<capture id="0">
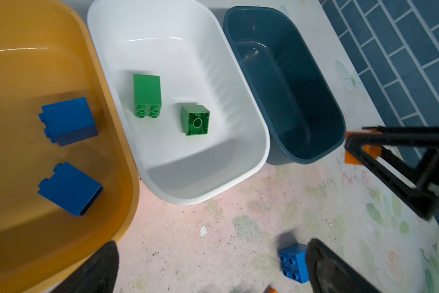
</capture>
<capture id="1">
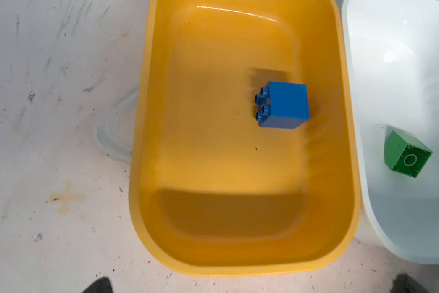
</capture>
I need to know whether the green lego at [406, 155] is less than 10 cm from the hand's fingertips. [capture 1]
nope

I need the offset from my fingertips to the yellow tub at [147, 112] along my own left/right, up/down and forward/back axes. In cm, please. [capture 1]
left by 6.9 cm, up by 0.8 cm, forward by 11.5 cm

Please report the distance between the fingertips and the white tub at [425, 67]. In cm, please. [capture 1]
34.8 cm

